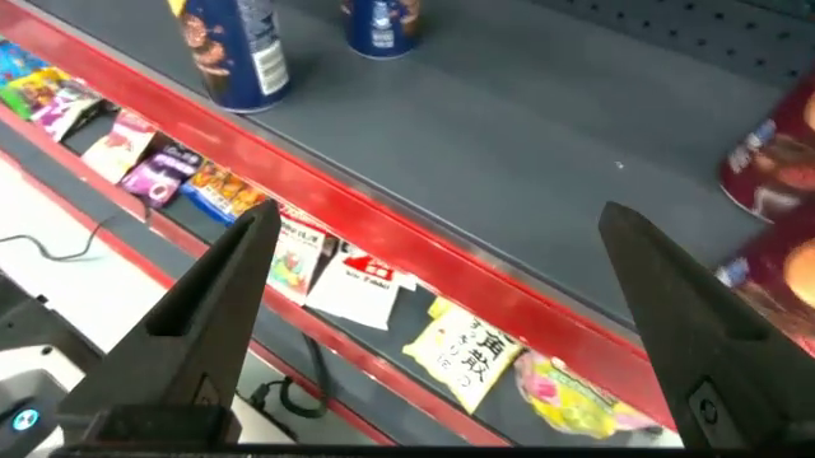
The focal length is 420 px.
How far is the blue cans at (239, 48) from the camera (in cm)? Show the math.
Physical size ~ 5.8 cm
Edge pixels: (194, 60), (279, 39)
Size in the image = sqrt((279 - 194)**2 + (60 - 39)**2) = 88 px
Depth = focal length * physical size / size in the image = 420 * 5.8 / 88 = 27.7 cm
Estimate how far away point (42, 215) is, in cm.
128.5
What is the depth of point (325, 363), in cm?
100.9
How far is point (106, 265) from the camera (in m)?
1.212
